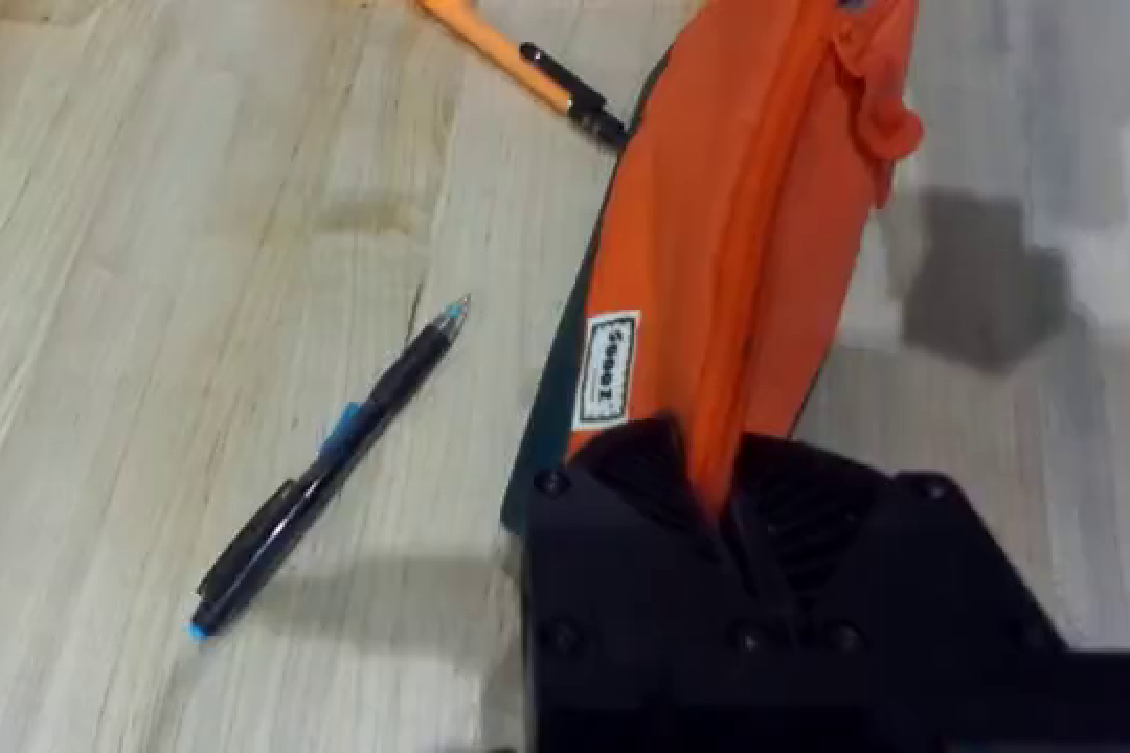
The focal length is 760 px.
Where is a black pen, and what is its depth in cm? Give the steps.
Pixel: (254, 555)
Edge pixels: (191, 632), (467, 295)
Size in pixels = √((467 - 191)² + (632 - 295)²) = 436 px
Actual size ≈ 14.7 cm
Distance from the camera = focal length · actual size / size in pixels = 760 · 14.7 / 436 = 25.6 cm
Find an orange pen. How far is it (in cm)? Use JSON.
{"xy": [580, 103], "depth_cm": 30.7}
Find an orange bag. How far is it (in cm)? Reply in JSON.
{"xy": [779, 126], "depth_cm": 19.0}
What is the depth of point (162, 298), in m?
0.294
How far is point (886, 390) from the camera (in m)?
0.273
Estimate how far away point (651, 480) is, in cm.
15.7
